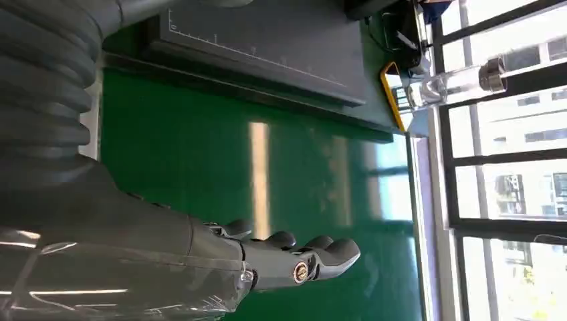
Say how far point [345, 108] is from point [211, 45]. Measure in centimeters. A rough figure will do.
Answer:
Straight line: 30 cm.
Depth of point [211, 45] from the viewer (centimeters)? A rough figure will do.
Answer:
30 cm from the camera.
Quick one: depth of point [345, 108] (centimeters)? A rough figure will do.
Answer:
Estimated at 53 cm.
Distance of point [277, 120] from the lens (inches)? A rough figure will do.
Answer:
19 in.
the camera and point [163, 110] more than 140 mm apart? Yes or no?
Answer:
yes
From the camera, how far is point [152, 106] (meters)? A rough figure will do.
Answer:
The depth is 0.33 m.
